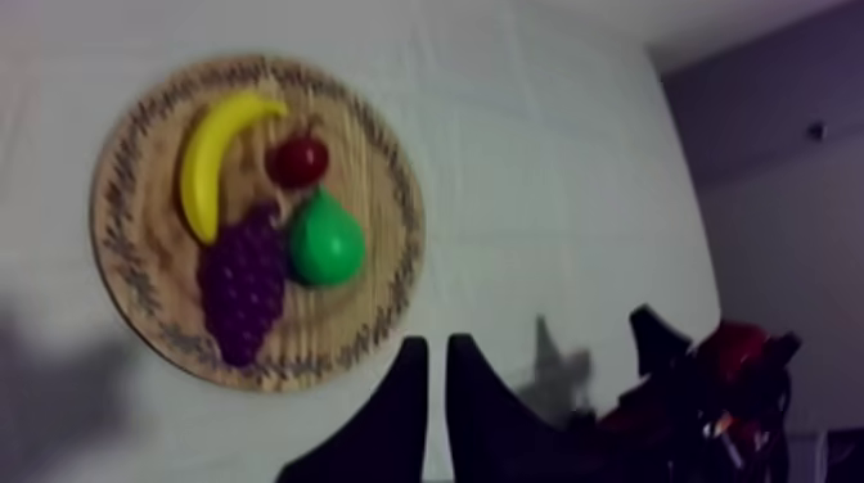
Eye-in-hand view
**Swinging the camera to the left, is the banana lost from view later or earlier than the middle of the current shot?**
later

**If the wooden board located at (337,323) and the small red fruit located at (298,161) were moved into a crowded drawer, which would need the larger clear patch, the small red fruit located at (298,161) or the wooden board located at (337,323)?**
the wooden board

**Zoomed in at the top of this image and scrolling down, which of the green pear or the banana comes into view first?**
the banana

